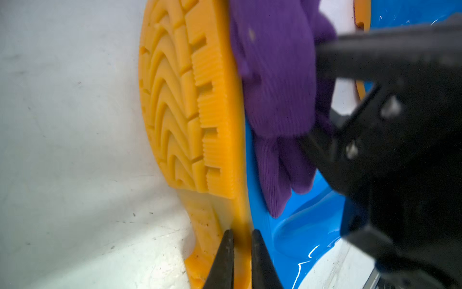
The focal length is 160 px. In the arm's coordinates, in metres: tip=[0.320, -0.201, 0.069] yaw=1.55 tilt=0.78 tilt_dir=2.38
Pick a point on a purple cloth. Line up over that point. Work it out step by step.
Purple cloth: pixel (274, 75)
Where the gripper would land: (236, 236)
Gap right in the image ≈ -0.010 m (measured parallel to the ground, though from here the point appears right of the landing spot)
Gap up in the image ≈ 0.072 m
Image right, in the arm's axes = (cos(yaw), sin(yaw)) = (cos(1.55), sin(1.55)) = (0.021, 1.000)
Image up, in the arm's axes = (-sin(yaw), cos(yaw)) = (-1.000, 0.021)
Move = gap right × image right + gap up × image up = -0.010 × (0.021, 1.000) + 0.072 × (-1.000, 0.021) = (-0.072, -0.008) m
Target = tip + move = (0.320, -0.201) + (-0.072, -0.008) = (0.248, -0.209) m
Distance to move = √((-0.072)² + (-0.008)²) = 0.072 m
Lined up before moving (within 0.02 m)? 0.072 ≥ 0.02, so no
